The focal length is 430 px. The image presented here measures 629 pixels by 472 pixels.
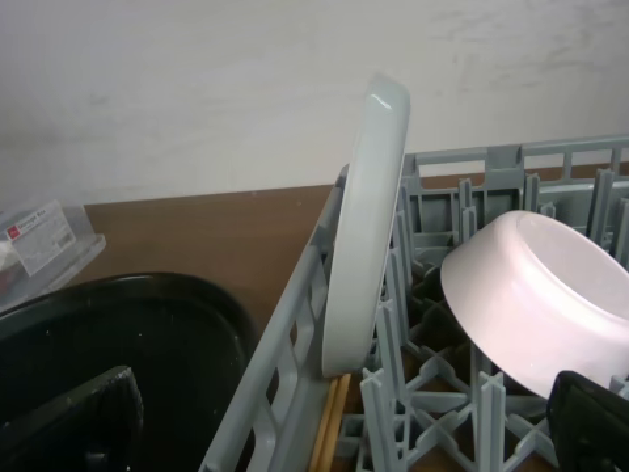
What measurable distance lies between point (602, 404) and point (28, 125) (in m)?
0.88

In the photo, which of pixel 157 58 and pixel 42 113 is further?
pixel 42 113

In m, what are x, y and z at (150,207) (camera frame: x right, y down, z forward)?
(-0.271, -0.047, 0.719)

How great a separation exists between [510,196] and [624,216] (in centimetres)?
11.7

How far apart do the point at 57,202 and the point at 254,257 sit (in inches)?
10.03

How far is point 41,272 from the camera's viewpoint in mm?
511

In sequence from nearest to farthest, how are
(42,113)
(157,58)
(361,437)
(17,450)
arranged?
(17,450) < (361,437) < (157,58) < (42,113)

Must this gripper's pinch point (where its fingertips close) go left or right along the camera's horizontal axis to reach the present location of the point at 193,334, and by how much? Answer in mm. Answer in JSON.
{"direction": "left", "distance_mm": 117}

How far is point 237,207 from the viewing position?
650 millimetres

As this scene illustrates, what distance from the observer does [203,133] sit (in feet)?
2.20

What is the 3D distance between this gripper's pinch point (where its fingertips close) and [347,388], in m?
0.21

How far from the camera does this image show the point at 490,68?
53.2 centimetres

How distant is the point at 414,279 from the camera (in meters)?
0.39

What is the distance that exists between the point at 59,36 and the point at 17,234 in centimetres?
34.5

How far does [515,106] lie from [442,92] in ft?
0.32

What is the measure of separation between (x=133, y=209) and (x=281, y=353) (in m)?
0.59

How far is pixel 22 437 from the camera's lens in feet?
0.22

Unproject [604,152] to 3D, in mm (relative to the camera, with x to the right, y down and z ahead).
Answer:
(298, -86, 418)

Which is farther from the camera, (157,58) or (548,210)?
(157,58)

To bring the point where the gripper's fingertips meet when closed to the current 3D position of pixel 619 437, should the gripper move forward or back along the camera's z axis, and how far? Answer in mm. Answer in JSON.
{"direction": "back", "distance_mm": 26}

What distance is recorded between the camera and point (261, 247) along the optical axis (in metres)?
0.53

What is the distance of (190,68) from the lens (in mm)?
624

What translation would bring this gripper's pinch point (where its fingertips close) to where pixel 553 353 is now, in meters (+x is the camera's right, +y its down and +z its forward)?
(0.111, 0.023, 0.105)

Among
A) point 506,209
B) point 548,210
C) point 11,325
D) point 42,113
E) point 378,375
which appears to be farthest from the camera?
point 42,113

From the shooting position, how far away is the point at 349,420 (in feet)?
0.88

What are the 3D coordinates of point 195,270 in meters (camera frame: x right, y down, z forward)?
(-0.140, 0.041, 0.512)

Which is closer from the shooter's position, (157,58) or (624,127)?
(624,127)
